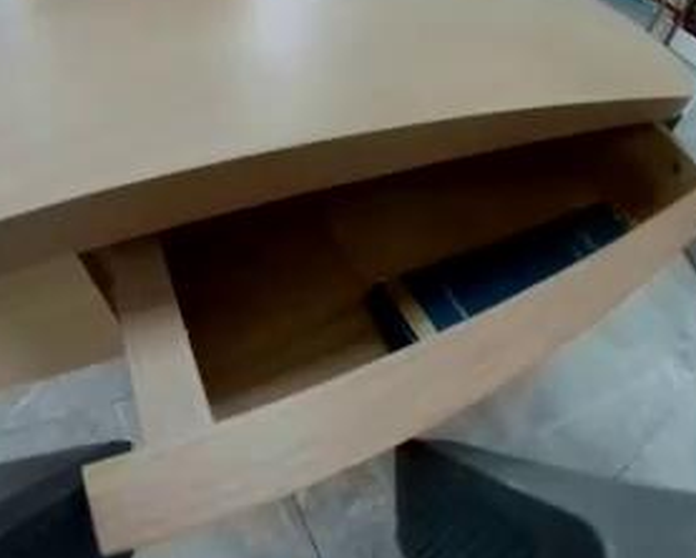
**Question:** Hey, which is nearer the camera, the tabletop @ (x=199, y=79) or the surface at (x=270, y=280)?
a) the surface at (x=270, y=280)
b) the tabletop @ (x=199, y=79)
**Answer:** b

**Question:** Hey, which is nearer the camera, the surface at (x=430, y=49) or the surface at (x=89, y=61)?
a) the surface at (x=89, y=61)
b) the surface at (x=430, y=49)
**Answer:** a

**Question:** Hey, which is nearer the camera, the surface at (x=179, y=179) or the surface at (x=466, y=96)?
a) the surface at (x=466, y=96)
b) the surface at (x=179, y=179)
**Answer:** b

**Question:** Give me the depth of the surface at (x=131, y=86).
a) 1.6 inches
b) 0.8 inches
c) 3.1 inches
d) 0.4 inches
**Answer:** c

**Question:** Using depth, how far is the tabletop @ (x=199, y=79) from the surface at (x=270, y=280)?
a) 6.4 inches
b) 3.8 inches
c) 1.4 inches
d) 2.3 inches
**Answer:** b

